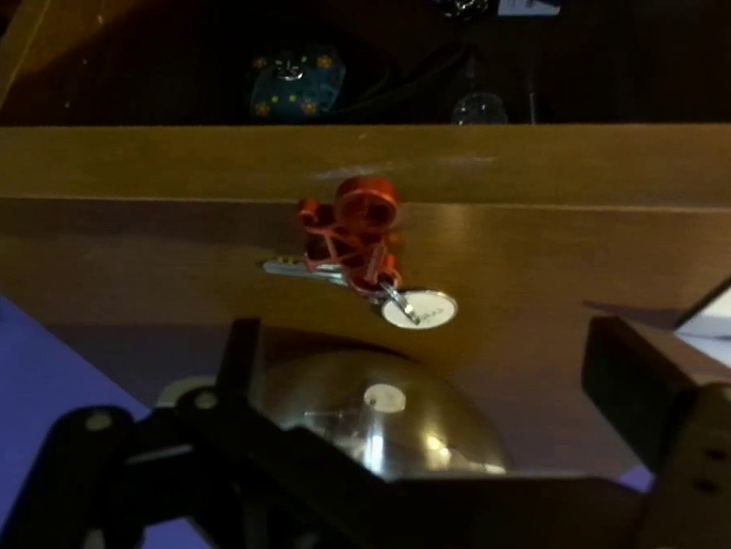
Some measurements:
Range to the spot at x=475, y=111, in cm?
~64.3 cm
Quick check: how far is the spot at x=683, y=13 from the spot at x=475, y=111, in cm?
~27.1 cm
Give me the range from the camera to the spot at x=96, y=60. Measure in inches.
~12.6 in
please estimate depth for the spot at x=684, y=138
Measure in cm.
~19.2 cm
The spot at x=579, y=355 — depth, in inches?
~10.8 in
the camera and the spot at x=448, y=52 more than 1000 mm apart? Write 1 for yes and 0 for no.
0
